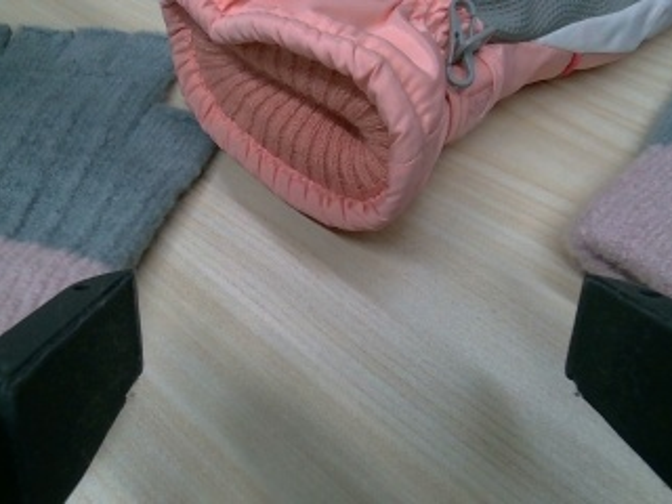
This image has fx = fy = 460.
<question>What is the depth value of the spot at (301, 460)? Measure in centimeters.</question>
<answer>11.1</answer>
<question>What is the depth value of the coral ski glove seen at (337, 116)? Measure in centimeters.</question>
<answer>12.5</answer>
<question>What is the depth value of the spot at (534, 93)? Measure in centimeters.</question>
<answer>17.0</answer>
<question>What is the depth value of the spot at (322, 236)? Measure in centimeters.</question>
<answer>14.0</answer>
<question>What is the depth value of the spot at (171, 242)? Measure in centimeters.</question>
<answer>13.9</answer>
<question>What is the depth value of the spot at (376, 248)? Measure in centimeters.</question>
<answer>13.9</answer>
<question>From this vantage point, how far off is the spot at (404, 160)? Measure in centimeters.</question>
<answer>10.4</answer>
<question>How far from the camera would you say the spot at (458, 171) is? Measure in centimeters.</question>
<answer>15.3</answer>
